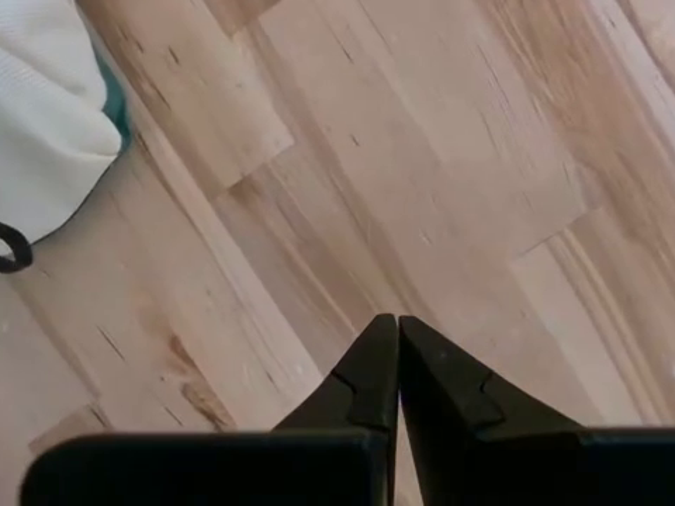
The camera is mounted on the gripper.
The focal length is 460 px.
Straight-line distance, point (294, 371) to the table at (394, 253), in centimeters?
6.5 cm
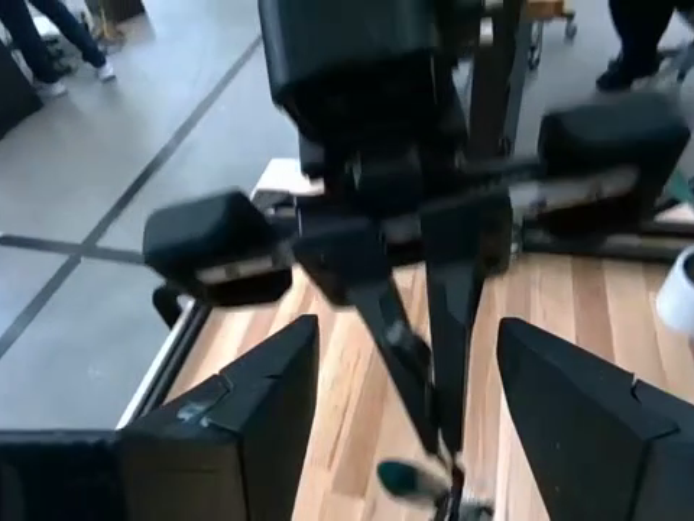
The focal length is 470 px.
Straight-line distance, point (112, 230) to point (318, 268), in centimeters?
233.7 cm
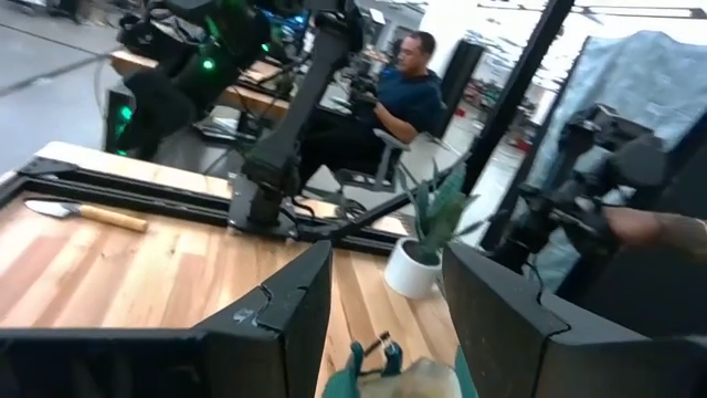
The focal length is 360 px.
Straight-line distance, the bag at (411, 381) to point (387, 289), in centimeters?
34.4 cm
